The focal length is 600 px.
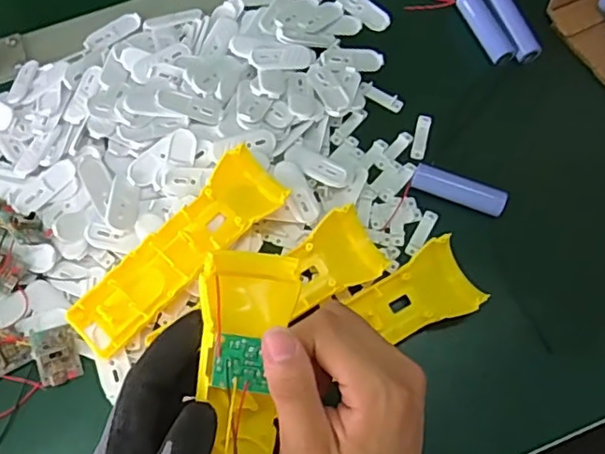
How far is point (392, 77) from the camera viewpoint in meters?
0.47

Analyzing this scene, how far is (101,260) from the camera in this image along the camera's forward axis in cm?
40.3

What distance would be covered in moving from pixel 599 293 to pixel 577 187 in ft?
0.24

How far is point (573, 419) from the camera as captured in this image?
387mm

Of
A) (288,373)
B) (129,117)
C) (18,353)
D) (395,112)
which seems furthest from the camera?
(395,112)

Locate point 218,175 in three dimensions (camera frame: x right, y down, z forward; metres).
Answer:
(-0.056, -0.034, 0.398)

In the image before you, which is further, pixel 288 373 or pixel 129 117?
pixel 129 117

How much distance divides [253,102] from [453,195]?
15.7cm

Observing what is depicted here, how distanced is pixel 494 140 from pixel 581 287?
0.396 ft

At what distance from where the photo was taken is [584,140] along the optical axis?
43.9 centimetres

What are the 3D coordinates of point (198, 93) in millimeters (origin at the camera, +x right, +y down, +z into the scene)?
(-75, -97, 434)

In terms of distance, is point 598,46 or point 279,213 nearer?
point 279,213

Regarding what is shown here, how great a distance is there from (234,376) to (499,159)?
0.27m

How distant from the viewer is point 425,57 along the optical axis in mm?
475

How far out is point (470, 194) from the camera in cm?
42.6

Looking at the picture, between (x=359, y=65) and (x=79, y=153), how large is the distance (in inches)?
8.62

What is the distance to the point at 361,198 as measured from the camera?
0.43 m

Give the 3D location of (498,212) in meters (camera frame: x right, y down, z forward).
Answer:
(0.135, -0.010, 0.421)

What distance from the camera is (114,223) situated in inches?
15.80

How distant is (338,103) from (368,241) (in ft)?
0.36

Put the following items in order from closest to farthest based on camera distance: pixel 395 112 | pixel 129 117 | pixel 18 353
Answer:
pixel 18 353 < pixel 129 117 < pixel 395 112

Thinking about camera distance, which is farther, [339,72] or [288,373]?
[339,72]

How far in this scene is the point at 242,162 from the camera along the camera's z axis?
1.329ft
